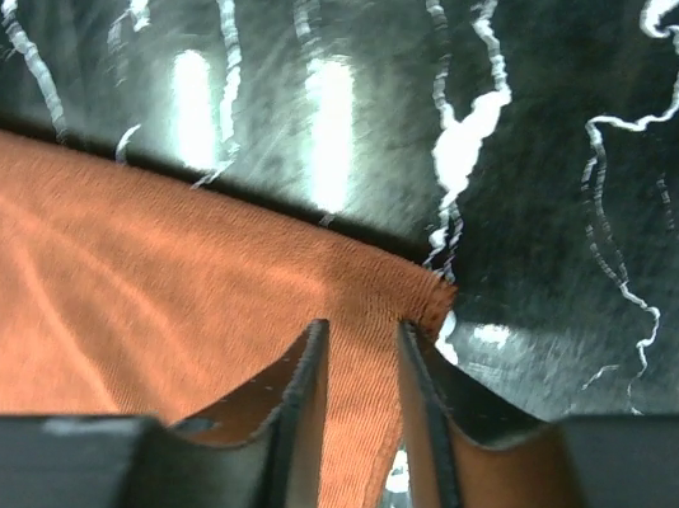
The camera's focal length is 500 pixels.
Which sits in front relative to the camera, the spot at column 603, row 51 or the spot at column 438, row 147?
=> The spot at column 603, row 51, I think.
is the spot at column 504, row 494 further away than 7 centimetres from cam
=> no
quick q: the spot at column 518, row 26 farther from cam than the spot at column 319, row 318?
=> no
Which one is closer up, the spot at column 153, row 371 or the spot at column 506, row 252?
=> The spot at column 506, row 252 is nearer the lens.
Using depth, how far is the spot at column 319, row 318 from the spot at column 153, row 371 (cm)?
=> About 8.2 centimetres apart.
